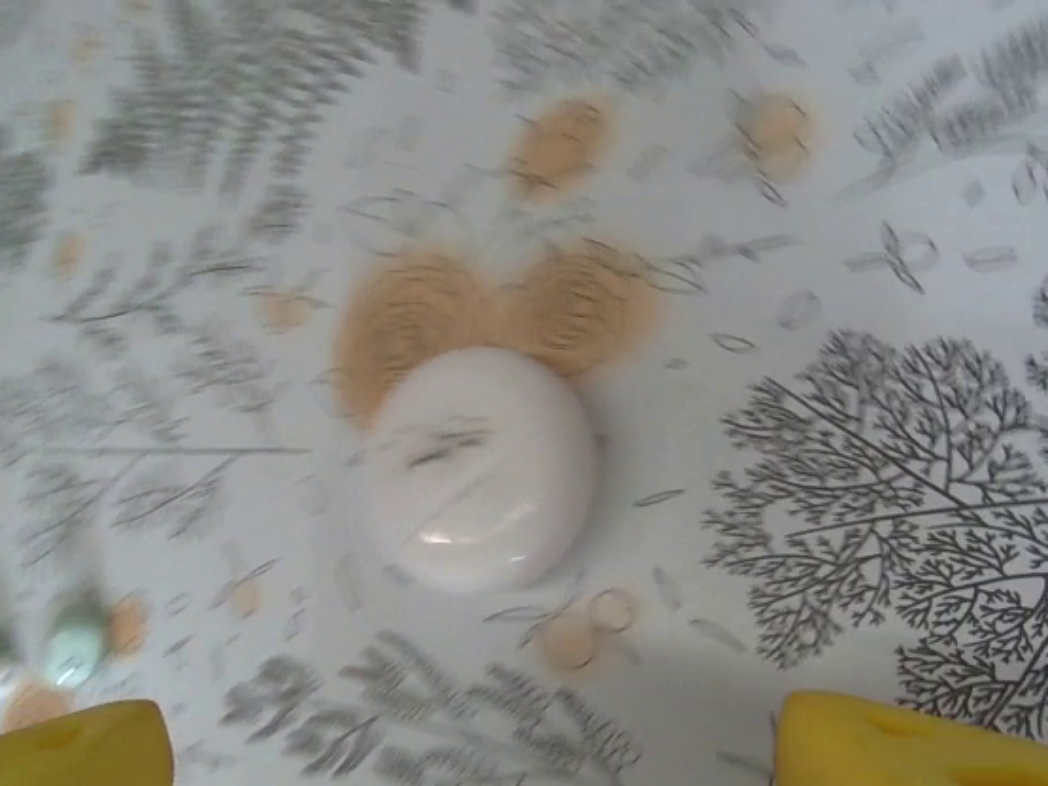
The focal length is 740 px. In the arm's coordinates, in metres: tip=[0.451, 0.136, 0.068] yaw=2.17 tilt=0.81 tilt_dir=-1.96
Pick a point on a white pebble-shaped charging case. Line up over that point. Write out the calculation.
White pebble-shaped charging case: pixel (482, 467)
Going straight down, the gripper lands at: (616, 691)
Error right in the image ≈ -0.016 m
Error up in the image ≈ 0.041 m
Image right, in the arm's axes = (cos(yaw), sin(yaw)) = (cos(2.17), sin(2.17)) = (-0.564, 0.826)
Image up, in the arm's axes = (-sin(yaw), cos(yaw)) = (-0.826, -0.564)
Move = error right × image right + error up × image up = -0.016 × (-0.564, 0.826) + 0.041 × (-0.826, -0.564) = (-0.025, -0.036) m
Target = tip + move = (0.451, 0.136) + (-0.025, -0.036) = (0.426, 0.100) m
Distance to move = √((-0.025)² + (-0.036)²) = 0.044 m
Lined up before the move (within 0.02 m)? 0.044 ≥ 0.02, so no
